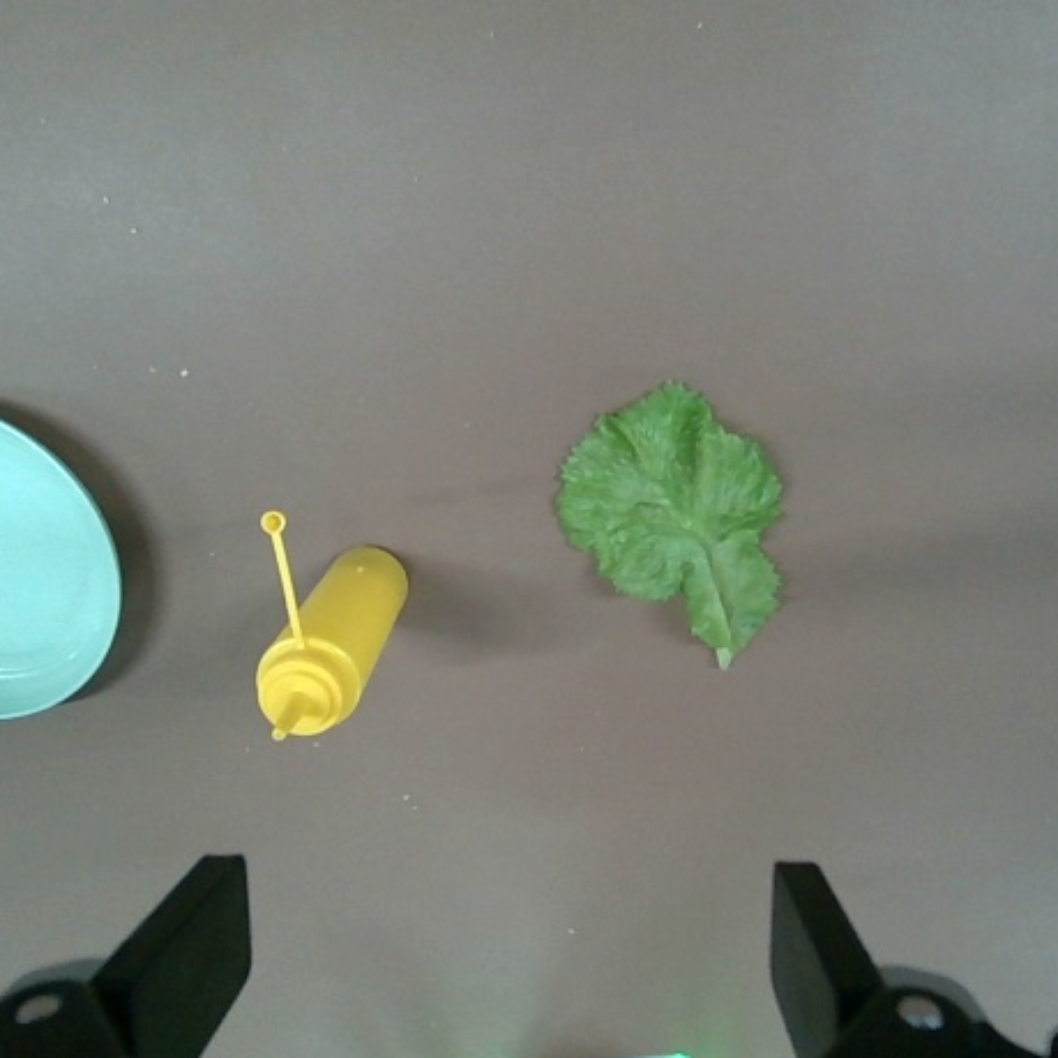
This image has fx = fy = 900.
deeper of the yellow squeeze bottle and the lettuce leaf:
The lettuce leaf
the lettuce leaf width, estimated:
14 centimetres
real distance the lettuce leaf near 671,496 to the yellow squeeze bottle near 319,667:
22 centimetres
